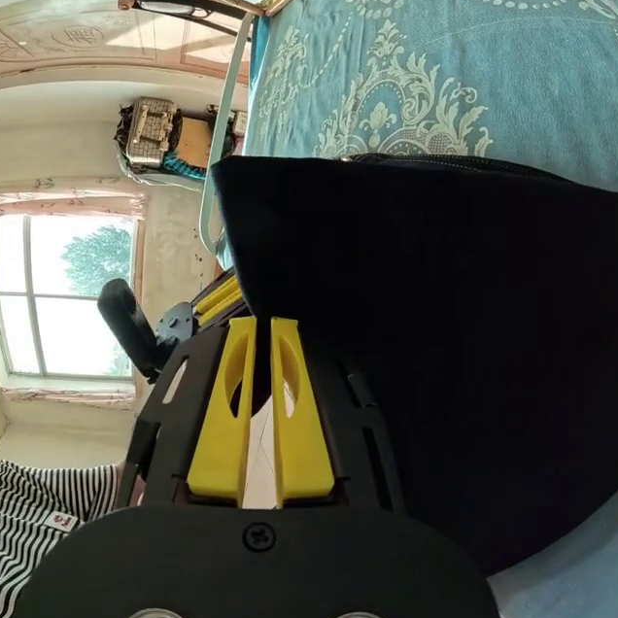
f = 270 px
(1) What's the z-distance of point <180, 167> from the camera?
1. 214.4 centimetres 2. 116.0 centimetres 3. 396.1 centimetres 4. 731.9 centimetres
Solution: 1
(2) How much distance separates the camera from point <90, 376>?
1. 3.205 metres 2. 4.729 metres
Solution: 1
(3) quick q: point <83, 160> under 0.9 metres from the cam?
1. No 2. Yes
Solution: 1
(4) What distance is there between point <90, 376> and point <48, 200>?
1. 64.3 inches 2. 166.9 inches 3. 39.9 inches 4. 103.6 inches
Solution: 4
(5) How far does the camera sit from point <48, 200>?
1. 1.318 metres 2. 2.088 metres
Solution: 2
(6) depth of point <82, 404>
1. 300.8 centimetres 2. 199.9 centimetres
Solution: 1
